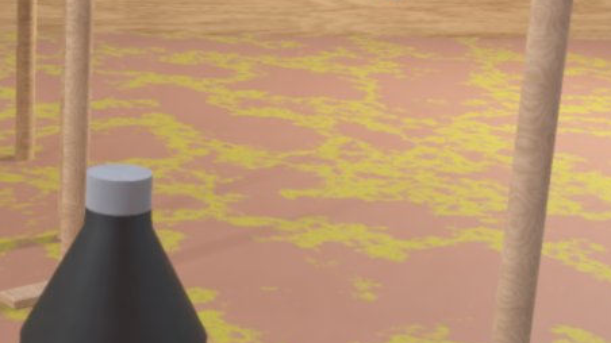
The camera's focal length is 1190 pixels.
* **distance from camera to point (196, 84):** 242.7 cm
* **point (525, 315) camera depth:** 82.9 cm
* **point (168, 178) depth (from camera):** 170.4 cm
* **point (135, 203) z distance from camera:** 52.7 cm
* **point (210, 296) camera depth:** 126.1 cm
